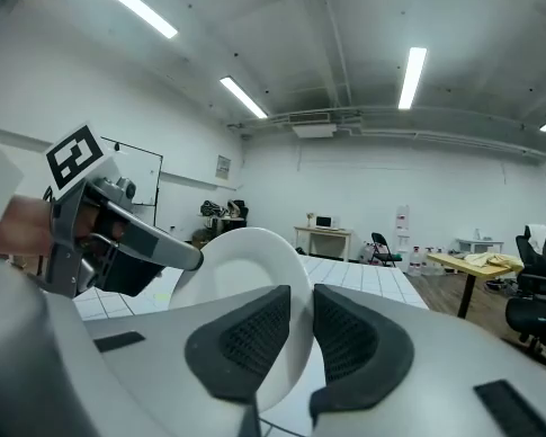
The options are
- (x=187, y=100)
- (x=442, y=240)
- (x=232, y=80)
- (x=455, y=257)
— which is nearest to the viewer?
(x=455, y=257)

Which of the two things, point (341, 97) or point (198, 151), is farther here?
point (198, 151)

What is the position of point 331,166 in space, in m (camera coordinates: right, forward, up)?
(1.336, 3.649, 1.210)

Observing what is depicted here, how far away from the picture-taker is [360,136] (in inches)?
130.50

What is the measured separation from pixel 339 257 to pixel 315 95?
3548 millimetres

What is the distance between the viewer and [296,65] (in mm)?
2267

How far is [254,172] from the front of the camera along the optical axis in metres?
4.697

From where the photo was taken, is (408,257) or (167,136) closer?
(408,257)

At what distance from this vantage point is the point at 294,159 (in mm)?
4130

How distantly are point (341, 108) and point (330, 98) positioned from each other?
1.933ft

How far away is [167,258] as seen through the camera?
0.148 m

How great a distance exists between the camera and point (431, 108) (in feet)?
5.808

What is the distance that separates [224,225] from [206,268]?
13.170 feet

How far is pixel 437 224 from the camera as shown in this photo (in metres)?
2.457

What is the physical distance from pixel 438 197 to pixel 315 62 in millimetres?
3500

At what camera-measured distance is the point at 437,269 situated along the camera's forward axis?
2.350 m

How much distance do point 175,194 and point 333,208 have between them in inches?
134.57

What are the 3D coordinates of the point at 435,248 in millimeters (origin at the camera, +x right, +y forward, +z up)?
(3145, 2460, -687)

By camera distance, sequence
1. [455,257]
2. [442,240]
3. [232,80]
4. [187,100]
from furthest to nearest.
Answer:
[187,100] > [442,240] > [232,80] > [455,257]

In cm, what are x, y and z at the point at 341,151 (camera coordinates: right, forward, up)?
(156.8, 353.8, 155.5)

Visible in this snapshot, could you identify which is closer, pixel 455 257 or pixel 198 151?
pixel 455 257

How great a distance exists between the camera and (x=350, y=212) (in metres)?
3.402

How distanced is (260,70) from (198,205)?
3167 millimetres
